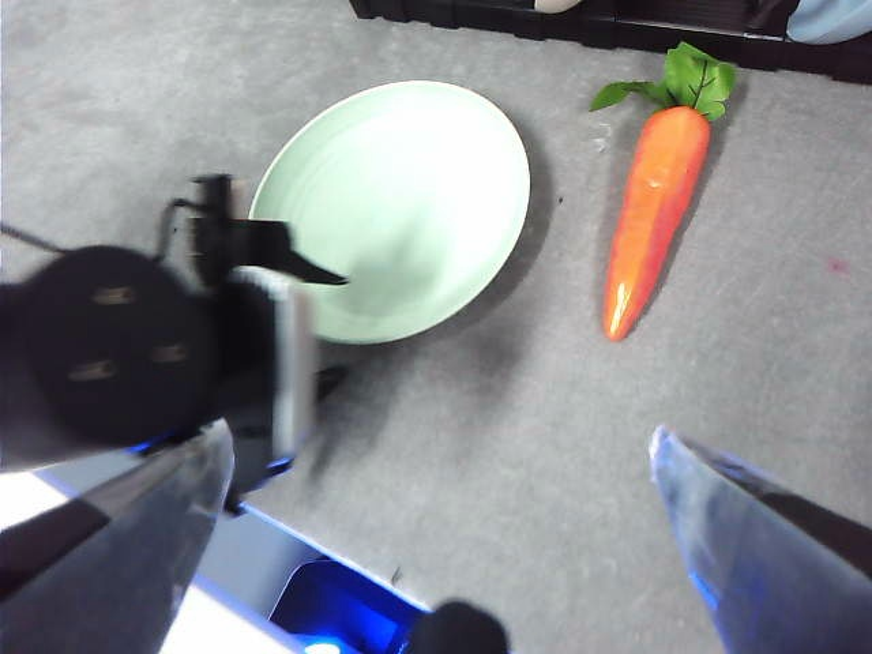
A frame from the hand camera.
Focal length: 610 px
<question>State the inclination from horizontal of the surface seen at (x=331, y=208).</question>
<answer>4 deg</answer>
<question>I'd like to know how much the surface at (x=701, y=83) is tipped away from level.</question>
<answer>25 deg</answer>
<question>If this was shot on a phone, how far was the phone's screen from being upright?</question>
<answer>62 deg</answer>
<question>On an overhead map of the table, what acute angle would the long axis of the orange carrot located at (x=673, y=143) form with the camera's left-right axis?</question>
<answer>65 deg</answer>
